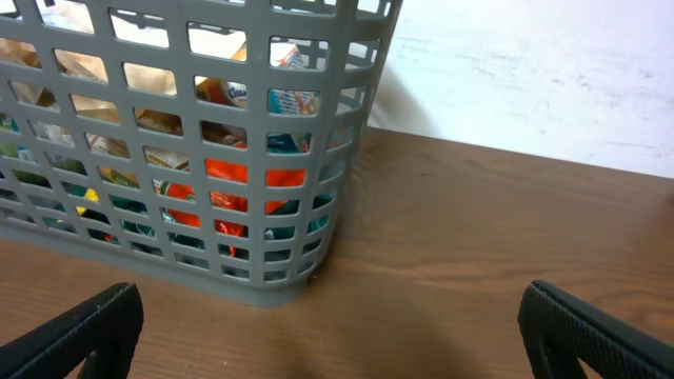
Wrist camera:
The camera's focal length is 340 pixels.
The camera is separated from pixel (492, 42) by 0.518 m.
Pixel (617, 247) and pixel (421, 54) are 0.376 m apart.
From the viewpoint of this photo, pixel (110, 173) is 0.216 m away.
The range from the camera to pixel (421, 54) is 0.542 m.
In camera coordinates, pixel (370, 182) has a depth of 0.467 m.
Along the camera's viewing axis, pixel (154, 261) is 0.270 m out.
